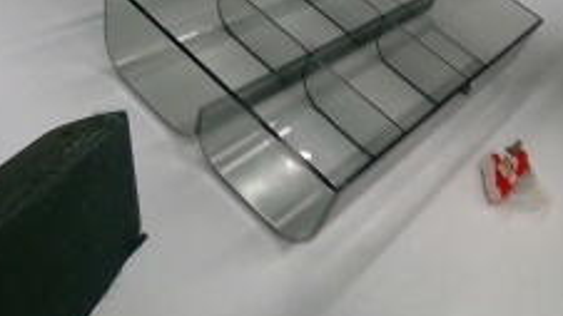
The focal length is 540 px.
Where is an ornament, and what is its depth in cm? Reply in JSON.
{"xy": [506, 170], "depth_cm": 24.9}
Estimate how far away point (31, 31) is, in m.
0.233
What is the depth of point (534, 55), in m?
0.355
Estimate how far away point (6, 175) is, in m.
0.064
